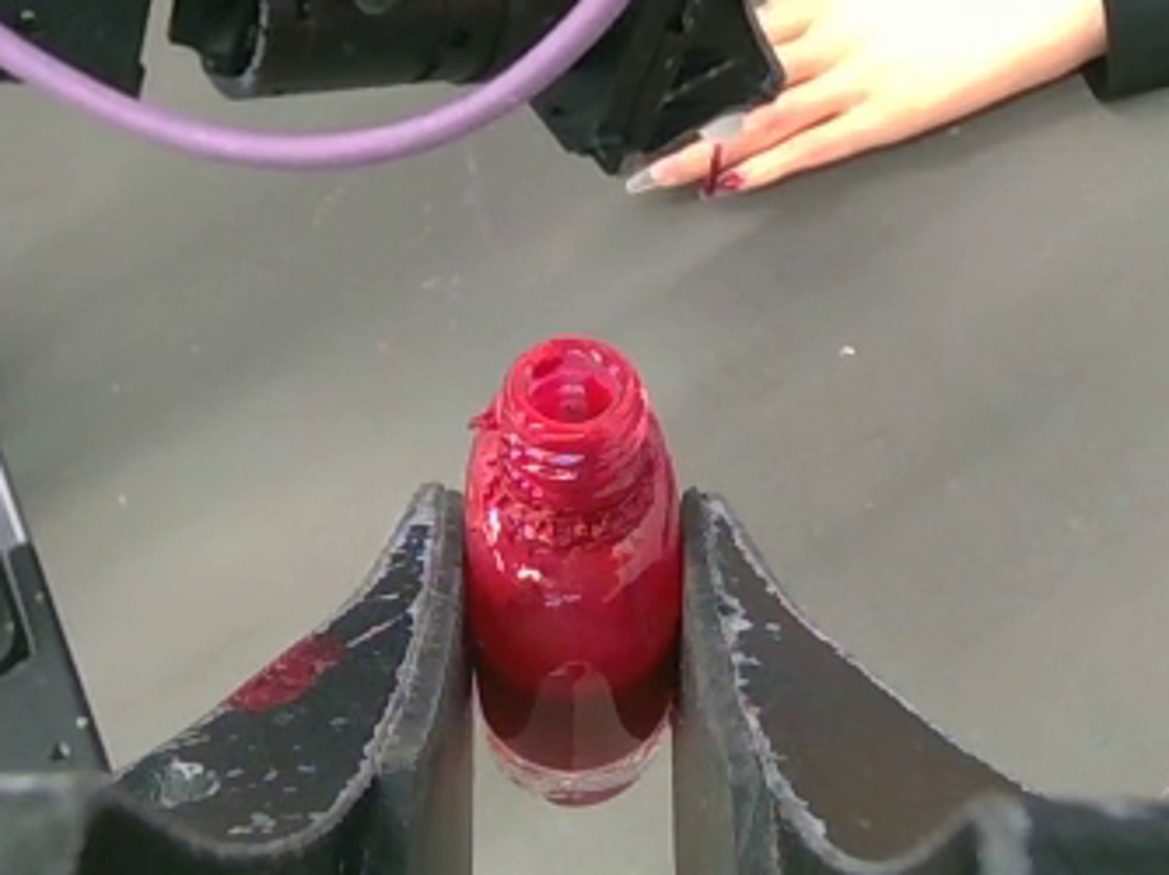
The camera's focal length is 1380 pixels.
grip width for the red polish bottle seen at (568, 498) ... 2 cm
